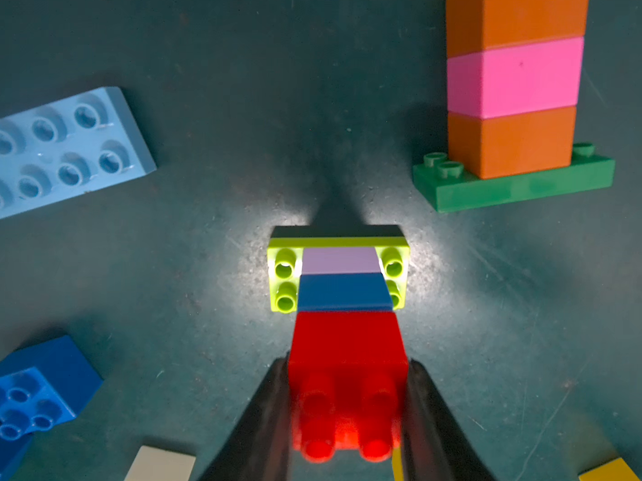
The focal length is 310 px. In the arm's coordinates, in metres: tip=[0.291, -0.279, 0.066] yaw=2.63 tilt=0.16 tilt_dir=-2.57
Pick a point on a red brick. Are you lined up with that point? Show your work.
Red brick: pixel (347, 357)
Spot straight below the gripper: (349, 379)
Offset right in the image ≈ -0.001 m
Offset up in the image ≈ 0.021 m
Image right, in the arm's axes = (cos(yaw), sin(yaw)) = (cos(2.63), sin(2.63)) = (-0.872, 0.490)
Image up, in the arm's axes = (-sin(yaw), cos(yaw)) = (-0.490, -0.872)
Move = offset right × image right + offset up × image up = -0.001 × (-0.872, 0.490) + 0.021 × (-0.490, -0.872) = (-0.009, -0.019) m
New position = tip + move = (0.291, -0.279) + (-0.009, -0.019) = (0.282, -0.298) m
Distance to move = √((-0.009)² + (-0.019)²) = 0.021 m
Lined up (within 0.02 m)? 0.021 ≥ 0.02, so no
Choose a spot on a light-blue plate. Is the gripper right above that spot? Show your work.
Light-blue plate: pixel (47, 150)
Spot straight below the gripper: (349, 379)
Offset right in the image ≈ -0.108 m
Offset up in the image ≈ 0.062 m
Image right, in the arm's axes = (cos(yaw), sin(yaw)) = (cos(2.63), sin(2.63)) = (-0.872, 0.490)
Image up, in the arm's axes = (-sin(yaw), cos(yaw)) = (-0.490, -0.872)
Move = offset right × image right + offset up × image up = -0.108 × (-0.872, 0.490) + 0.062 × (-0.490, -0.872) = (0.064, -0.107) m
New position = tip + move = (0.291, -0.279) + (0.064, -0.107) = (0.355, -0.386) m
Distance to move = √(0.064² + (-0.107)²) = 0.125 m
Lined up (within 0.02 m)? 0.125 ≥ 0.02, so no
